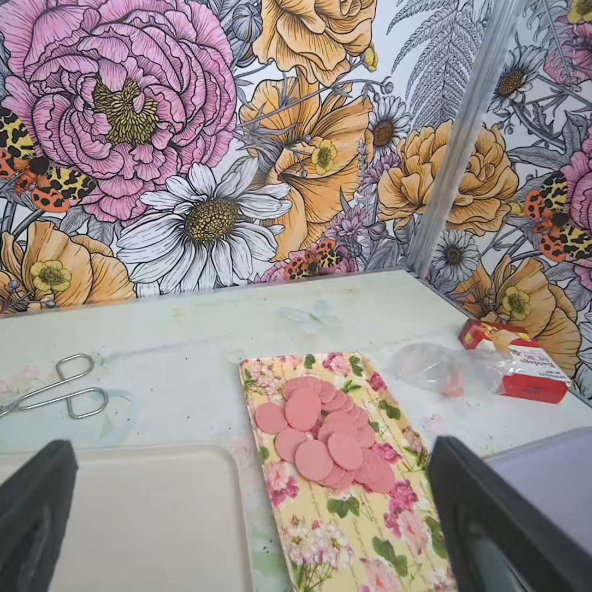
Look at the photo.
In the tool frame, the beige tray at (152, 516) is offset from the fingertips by 10.3 cm to the left, 29.2 cm down and 15.1 cm forward.
